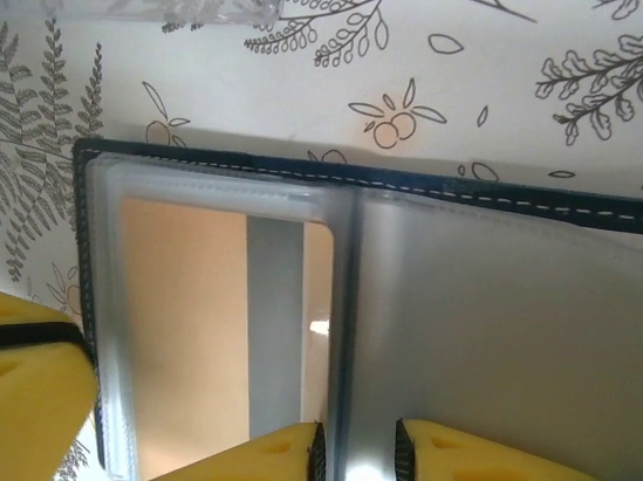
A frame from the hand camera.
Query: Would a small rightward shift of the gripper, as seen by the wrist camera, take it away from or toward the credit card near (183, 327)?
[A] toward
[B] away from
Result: B
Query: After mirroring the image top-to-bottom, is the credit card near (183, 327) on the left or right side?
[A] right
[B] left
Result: B
